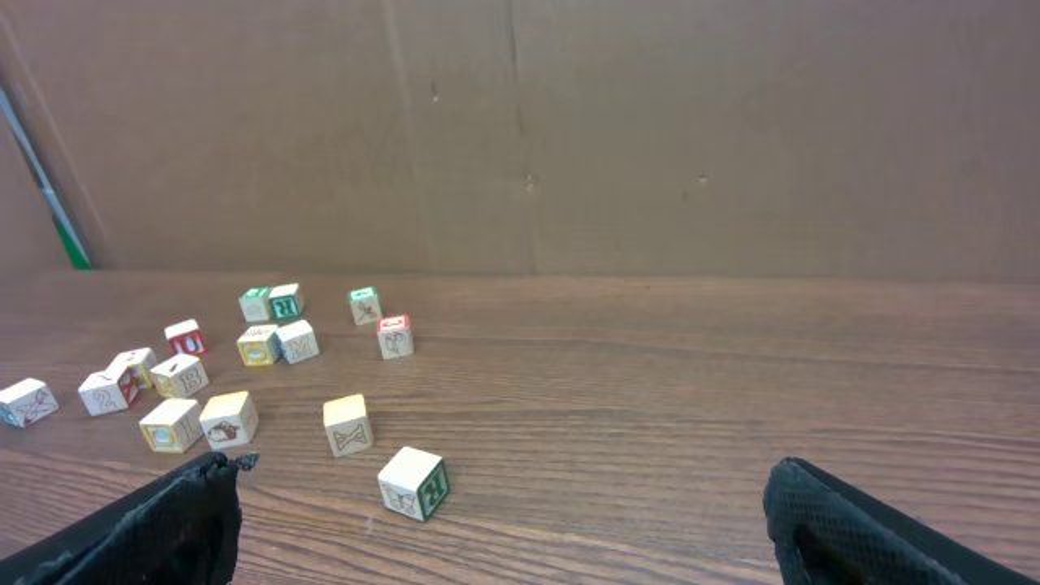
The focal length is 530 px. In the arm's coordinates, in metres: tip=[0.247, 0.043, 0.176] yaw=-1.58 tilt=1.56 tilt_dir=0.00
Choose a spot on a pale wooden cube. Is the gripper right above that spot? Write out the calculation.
Pale wooden cube: at (413, 476)
Going straight down, the gripper lands: below the picture
Error right in the picture: about -0.080 m
Error up in the picture: about 0.168 m
Picture right, in the arm's axes = (cos(yaw), sin(yaw)) = (cos(-1.58), sin(-1.58)) = (-0.009, -1.000)
Picture up, in the arm's axes = (-sin(yaw), cos(yaw)) = (1.000, -0.009)
Move = error right * picture right + error up * picture up = -0.080 * (-0.009, -1.000) + 0.168 * (1.000, -0.009) = (0.169, 0.078) m
Target = tip + move = (0.247, 0.043) + (0.169, 0.078) = (0.416, 0.121) m
Length of the move = sqrt(0.169^2 + 0.078^2) = 0.186 m
Lined up (within 0.02 m)? 0.186 >= 0.02, so no
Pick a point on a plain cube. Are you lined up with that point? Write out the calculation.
Plain cube: at (229, 421)
Going straight down, the gripper lands: below the picture
Error right in the picture: about -0.238 m
Error up in the picture: about 0.246 m
Picture right, in the arm's axes = (cos(yaw), sin(yaw)) = (cos(-1.58), sin(-1.58)) = (-0.009, -1.000)
Picture up, in the arm's axes = (-sin(yaw), cos(yaw)) = (1.000, -0.009)
Move = error right * picture right + error up * picture up = -0.238 * (-0.009, -1.000) + 0.246 * (1.000, -0.009) = (0.248, 0.236) m
Target = tip + move = (0.247, 0.043) + (0.248, 0.236) = (0.495, 0.279) m
Length of the move = sqrt(0.248^2 + 0.236^2) = 0.342 m
Lined up (within 0.02 m)? 0.342 >= 0.02, so no
